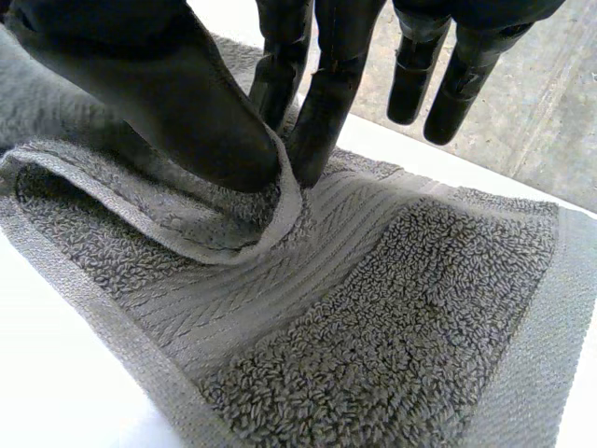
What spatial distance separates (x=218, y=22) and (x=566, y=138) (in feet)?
2.036

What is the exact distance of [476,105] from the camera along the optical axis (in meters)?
0.540

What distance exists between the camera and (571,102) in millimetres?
462

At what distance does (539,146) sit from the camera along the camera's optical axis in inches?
19.39

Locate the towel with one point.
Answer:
(391, 308)

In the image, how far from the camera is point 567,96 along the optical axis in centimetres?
46.4

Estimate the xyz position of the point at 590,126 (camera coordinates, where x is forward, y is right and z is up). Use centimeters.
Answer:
(45.3, 36.7, 11.8)

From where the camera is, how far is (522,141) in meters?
0.505

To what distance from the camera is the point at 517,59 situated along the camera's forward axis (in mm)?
496

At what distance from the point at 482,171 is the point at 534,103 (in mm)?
108

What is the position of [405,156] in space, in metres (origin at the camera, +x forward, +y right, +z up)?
(0.520, 0.156, 0.092)

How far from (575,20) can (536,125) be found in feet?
0.418

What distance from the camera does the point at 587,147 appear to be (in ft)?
1.501

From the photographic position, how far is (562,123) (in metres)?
0.471

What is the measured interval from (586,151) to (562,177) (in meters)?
0.040
